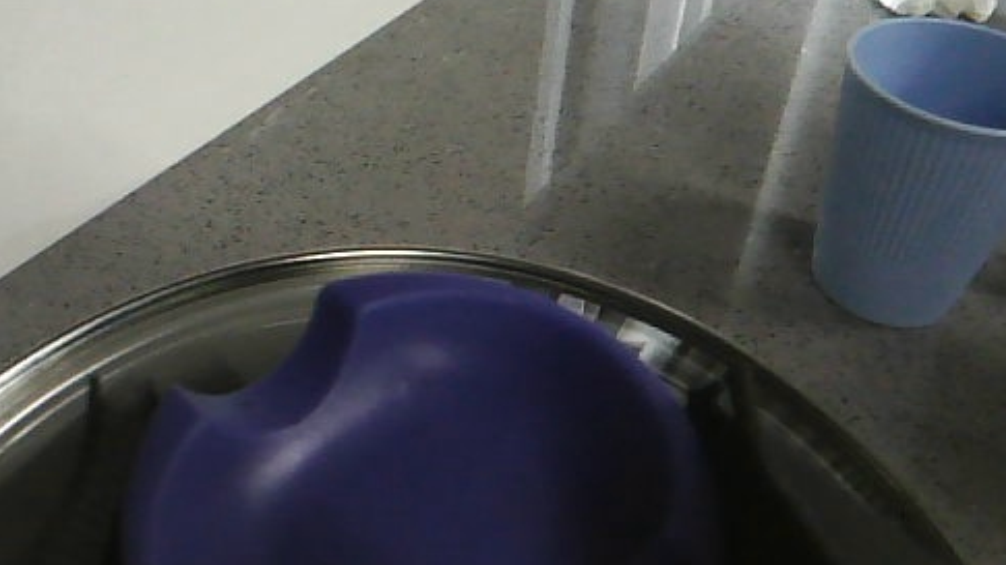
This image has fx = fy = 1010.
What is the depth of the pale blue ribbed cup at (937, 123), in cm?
38.7
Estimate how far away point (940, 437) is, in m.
0.362
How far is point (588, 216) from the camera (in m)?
0.460
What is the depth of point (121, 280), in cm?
42.0
